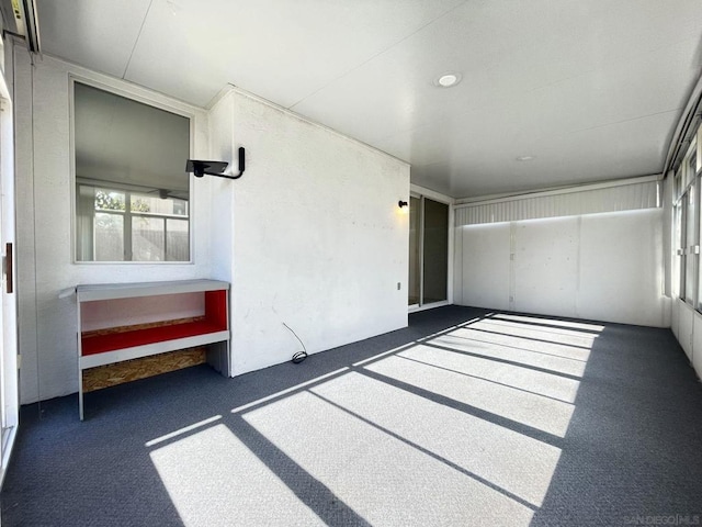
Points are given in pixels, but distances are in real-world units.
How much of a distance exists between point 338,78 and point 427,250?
190 inches

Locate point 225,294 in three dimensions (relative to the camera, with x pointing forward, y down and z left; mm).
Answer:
(2957, 304, 1221)

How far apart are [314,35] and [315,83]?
2.05 ft

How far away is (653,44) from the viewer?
7.17 feet

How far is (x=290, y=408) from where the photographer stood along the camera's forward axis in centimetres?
237

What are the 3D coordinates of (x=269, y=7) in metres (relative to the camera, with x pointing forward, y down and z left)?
(1.94, -1.64, 0.52)

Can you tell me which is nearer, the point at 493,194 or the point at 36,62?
the point at 36,62

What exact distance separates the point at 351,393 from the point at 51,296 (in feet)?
8.45

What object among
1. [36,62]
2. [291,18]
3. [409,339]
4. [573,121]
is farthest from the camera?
[409,339]

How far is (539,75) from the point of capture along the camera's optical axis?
2584 mm

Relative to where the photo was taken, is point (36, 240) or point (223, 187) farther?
point (223, 187)

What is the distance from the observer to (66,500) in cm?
147

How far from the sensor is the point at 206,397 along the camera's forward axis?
254 cm

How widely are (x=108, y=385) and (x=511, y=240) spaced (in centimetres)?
739

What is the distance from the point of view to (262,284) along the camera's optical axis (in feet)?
10.4

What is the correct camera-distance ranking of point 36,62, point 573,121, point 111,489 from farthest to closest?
point 573,121, point 36,62, point 111,489

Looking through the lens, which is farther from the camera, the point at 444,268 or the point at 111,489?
the point at 444,268

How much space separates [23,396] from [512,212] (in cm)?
792

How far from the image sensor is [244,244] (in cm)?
302

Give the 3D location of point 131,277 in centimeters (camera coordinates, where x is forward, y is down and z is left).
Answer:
(284, 13, 205)

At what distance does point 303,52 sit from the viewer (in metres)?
2.37

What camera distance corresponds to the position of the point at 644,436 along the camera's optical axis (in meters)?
2.03

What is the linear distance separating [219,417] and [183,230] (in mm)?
1937
